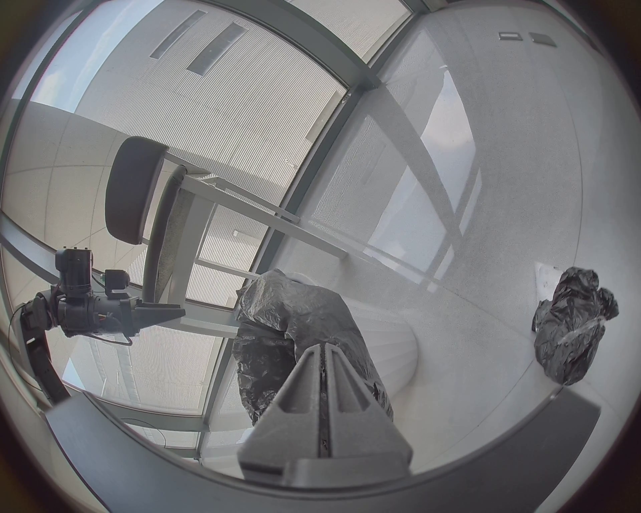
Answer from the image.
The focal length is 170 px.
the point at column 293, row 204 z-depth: 31 in
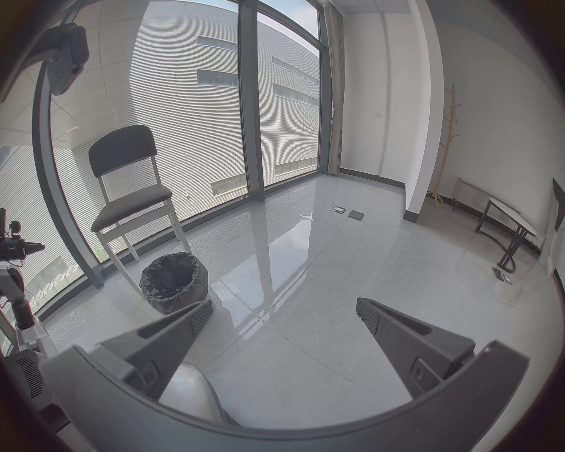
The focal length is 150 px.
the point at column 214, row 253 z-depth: 35 in
